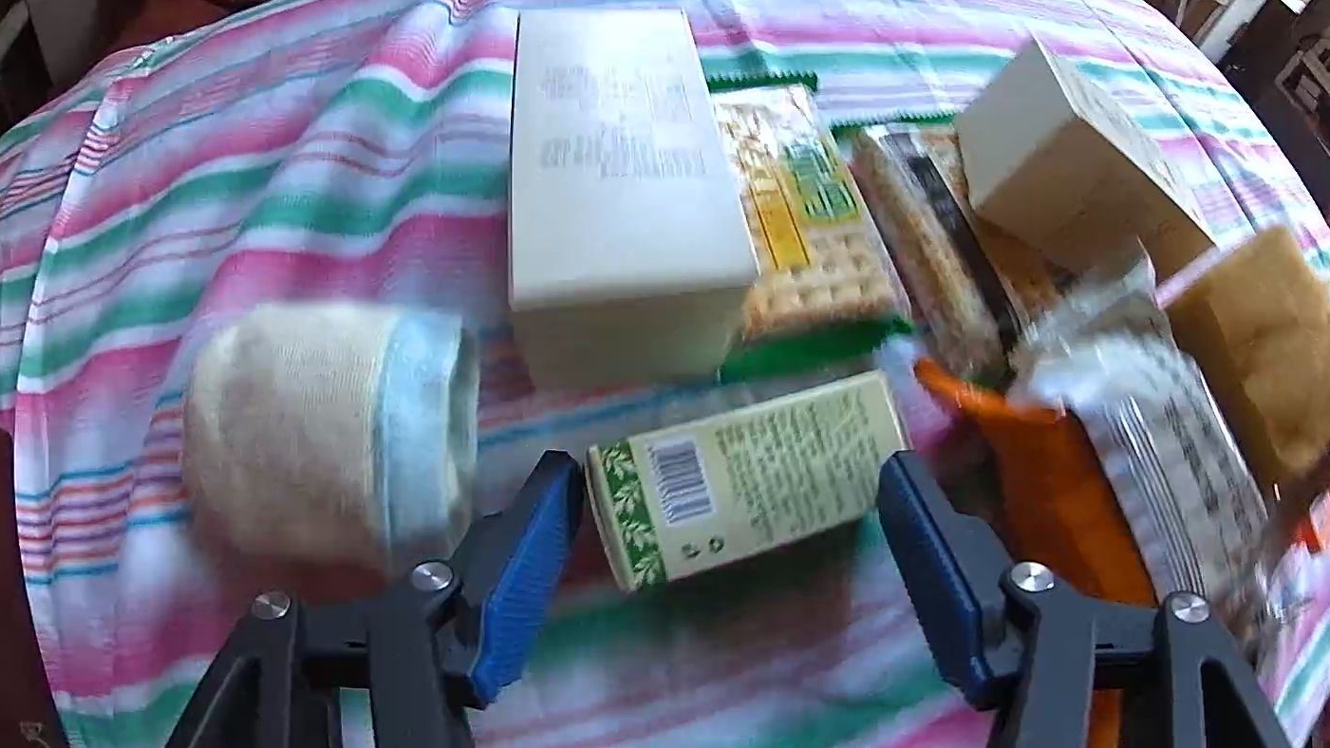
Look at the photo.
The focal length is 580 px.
For someone standing in front of the camera and facing it, is the rolled sock @ (334,421) to their right or left?

right

If one arm comes in from the left edge of the photo and another from the right, which arm is nearer to the beige box @ (1075,156), right or left?

right

